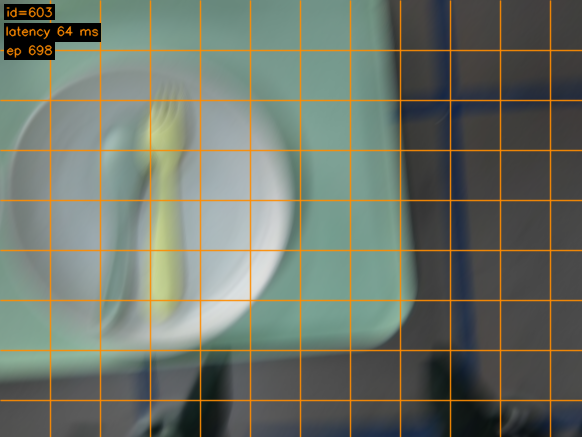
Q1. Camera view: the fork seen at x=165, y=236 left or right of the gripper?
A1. left

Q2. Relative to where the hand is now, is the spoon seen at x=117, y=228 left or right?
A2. left

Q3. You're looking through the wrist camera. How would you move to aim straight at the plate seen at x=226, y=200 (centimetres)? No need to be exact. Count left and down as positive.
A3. (+6, -6)

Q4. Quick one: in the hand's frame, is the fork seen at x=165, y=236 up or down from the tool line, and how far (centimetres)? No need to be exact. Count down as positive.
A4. -3

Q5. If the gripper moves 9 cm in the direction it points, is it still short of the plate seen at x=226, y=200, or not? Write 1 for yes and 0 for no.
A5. 1

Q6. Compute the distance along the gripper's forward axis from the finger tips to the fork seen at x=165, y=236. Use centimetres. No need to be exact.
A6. 15

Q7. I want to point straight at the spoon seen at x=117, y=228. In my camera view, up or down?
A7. up

